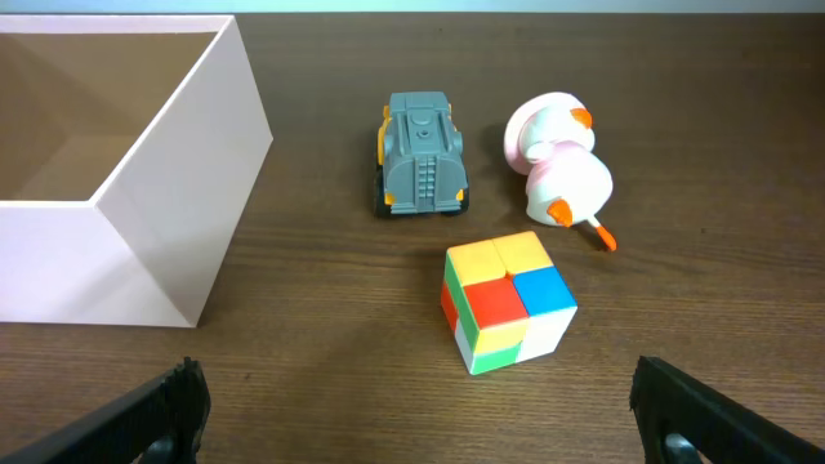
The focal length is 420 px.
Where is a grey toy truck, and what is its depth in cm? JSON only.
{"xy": [422, 186], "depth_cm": 25.5}
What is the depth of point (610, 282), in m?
0.265
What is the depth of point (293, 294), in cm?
26.1
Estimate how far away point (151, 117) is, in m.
0.353
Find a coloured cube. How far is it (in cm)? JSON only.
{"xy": [508, 302], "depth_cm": 19.7}
